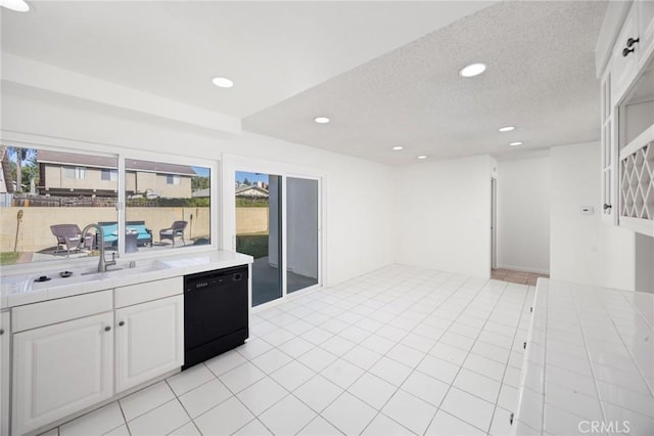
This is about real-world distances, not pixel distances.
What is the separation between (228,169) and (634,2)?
3289 mm

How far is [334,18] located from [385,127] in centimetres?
199

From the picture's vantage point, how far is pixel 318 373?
7.39ft

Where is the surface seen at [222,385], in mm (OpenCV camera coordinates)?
(-853, 1361, 2098)

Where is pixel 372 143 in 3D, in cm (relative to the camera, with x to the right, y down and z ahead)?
(71, -116, 404)

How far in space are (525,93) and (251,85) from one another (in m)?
2.41

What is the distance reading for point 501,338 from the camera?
2799mm

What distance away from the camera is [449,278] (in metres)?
5.03

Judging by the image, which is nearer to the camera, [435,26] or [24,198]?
[435,26]

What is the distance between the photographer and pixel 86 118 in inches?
88.4

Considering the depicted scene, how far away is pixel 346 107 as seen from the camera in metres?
2.60

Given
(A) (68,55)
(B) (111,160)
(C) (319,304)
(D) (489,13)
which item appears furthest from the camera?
(C) (319,304)

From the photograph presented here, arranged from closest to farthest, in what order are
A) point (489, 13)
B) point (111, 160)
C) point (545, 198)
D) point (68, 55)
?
point (489, 13)
point (68, 55)
point (111, 160)
point (545, 198)

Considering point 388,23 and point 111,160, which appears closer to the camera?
point 388,23

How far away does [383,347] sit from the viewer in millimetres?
2645

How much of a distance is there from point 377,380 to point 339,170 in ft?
11.4

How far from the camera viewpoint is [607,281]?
147 inches

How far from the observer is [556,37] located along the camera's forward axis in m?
1.55

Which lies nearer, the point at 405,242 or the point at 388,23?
the point at 388,23

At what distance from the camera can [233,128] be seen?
2941 mm

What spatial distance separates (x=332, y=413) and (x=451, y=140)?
12.3 feet

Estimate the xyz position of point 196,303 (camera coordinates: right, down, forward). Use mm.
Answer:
(-1159, 759, 2291)

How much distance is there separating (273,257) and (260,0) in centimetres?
319
